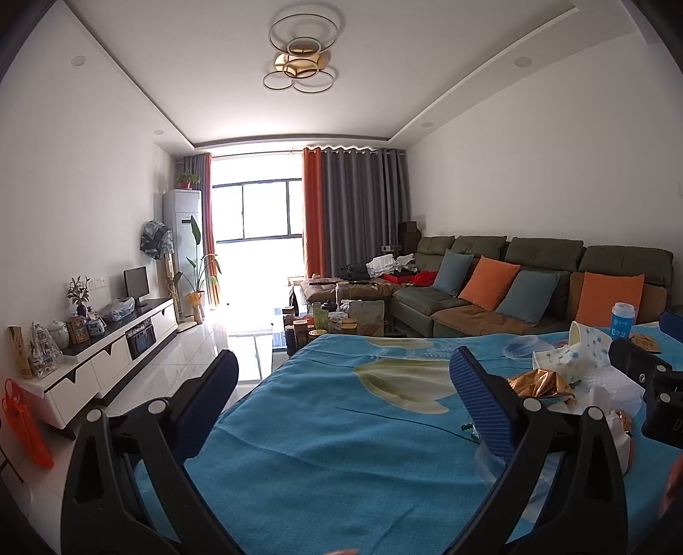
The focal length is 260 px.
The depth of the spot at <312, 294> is two hundred thirty-four centimetres.
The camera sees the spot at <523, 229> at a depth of one hundred seventy-seven centimetres.
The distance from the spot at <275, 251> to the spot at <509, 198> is three hundred fourteen centimetres.
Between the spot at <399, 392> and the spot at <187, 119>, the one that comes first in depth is the spot at <399, 392>.
